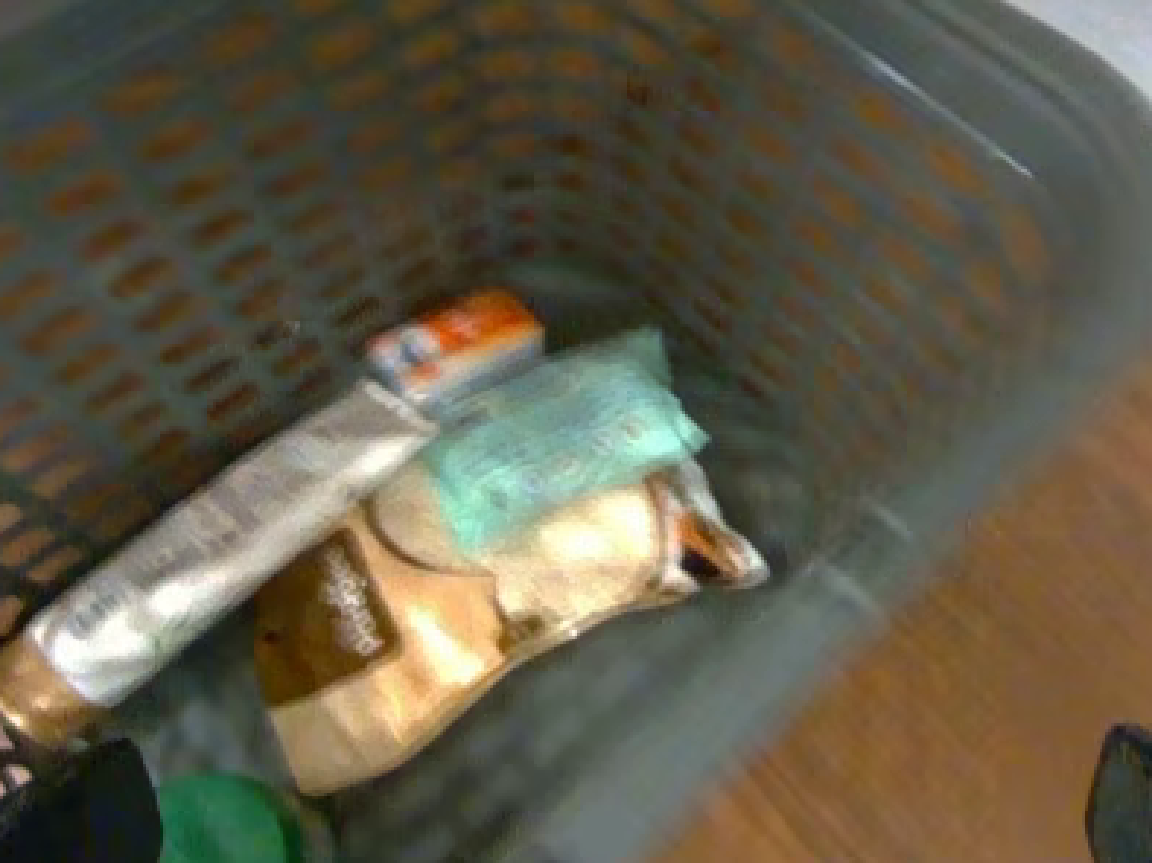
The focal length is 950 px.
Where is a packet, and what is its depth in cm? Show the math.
Position in the image: (403, 622)
Opposite edges: (262, 687), (696, 467)
Apparent size = √((696 − 262)² + (687 − 467)²) = 487 px
Real size ≈ 22.1 cm
Distance = focal length × real size / apparent size = 950 × 22.1 / 487 = 43.1 cm
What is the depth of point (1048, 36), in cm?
26.4
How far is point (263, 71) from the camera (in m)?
0.33
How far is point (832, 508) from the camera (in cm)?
45.6
